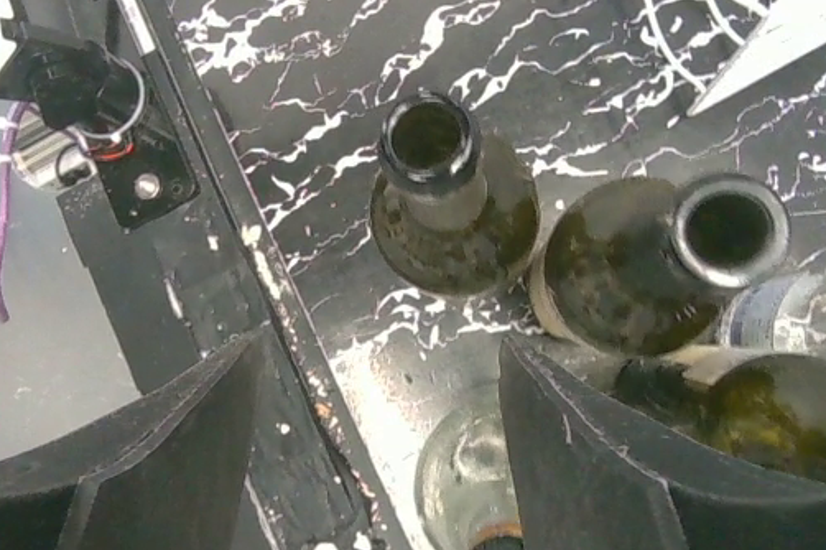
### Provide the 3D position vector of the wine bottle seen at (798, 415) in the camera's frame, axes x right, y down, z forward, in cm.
14.5, 5.2, 22.4

